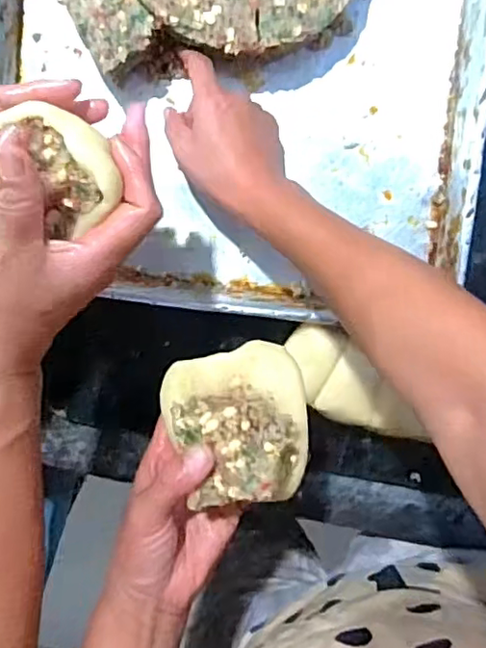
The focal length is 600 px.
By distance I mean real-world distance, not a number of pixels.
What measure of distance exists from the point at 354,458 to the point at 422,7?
15.63 inches

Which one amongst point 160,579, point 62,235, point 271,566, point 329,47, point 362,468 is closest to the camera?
point 62,235

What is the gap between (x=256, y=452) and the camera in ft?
1.210

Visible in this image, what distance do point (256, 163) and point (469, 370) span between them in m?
0.203

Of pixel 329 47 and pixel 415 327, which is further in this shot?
pixel 329 47

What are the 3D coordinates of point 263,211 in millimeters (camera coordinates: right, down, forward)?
(14, -81, 415)

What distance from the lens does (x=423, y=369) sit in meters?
0.345

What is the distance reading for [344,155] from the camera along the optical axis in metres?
0.503

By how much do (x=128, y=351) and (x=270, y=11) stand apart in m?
0.324

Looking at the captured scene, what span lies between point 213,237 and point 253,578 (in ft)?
1.245

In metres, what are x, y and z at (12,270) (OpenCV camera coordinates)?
(-0.116, -0.028, 0.293)

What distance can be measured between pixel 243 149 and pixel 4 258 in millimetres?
204

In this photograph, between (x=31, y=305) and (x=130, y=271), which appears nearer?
(x=31, y=305)

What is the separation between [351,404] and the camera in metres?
0.510

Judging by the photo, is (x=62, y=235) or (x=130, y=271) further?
(x=130, y=271)

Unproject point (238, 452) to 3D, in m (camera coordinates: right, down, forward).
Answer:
(-0.004, 0.073, 0.368)

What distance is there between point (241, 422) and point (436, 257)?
0.793ft

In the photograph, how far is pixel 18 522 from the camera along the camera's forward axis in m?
0.337

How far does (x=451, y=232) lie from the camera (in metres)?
0.490

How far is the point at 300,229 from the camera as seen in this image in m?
0.398

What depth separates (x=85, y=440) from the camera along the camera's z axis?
1.907 feet

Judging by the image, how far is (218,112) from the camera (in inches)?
16.65

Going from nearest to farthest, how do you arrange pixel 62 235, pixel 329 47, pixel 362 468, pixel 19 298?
pixel 19 298
pixel 62 235
pixel 329 47
pixel 362 468
